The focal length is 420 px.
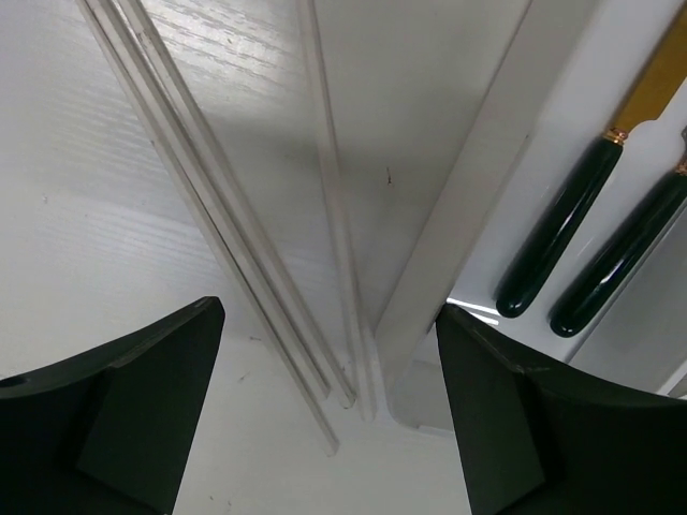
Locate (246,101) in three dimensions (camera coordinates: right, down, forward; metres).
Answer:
(-0.034, -0.057, 0.148)

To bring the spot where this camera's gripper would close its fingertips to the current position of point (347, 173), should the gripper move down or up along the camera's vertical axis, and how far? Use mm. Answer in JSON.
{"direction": "up", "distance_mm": 51}

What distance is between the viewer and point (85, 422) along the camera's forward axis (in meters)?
0.07

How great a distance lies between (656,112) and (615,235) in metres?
0.05

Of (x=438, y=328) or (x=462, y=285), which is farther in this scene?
(x=462, y=285)

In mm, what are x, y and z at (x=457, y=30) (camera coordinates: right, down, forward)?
(39, -78, 141)

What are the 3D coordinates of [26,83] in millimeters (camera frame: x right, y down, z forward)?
(-108, -61, 142)

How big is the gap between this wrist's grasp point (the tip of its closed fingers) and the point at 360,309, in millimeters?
45

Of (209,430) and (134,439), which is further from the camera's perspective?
(209,430)

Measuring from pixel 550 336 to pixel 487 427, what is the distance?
0.13 meters

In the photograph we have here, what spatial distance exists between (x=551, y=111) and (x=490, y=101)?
2.5 centimetres

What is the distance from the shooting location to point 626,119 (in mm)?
152

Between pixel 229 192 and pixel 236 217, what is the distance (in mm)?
11

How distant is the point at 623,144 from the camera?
15.3cm

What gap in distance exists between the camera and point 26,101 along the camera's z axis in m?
0.14

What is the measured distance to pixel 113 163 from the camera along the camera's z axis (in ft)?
0.51

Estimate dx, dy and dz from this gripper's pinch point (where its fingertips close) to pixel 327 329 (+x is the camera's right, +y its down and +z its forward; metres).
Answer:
(-0.001, 0.015, 0.048)

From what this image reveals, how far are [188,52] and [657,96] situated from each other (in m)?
0.17

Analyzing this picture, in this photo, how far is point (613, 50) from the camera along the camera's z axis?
144 millimetres

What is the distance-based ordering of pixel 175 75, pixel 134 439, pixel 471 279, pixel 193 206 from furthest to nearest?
pixel 471 279, pixel 193 206, pixel 175 75, pixel 134 439

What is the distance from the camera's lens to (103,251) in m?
0.17

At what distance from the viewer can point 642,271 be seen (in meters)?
0.18

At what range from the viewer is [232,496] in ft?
0.83

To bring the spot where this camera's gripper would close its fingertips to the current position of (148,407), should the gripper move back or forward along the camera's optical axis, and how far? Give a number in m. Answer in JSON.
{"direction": "back", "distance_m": 0.053}

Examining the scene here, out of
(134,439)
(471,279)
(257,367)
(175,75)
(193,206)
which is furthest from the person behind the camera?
(257,367)

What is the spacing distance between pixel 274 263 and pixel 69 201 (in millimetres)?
82

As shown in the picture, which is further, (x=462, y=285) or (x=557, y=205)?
(x=462, y=285)
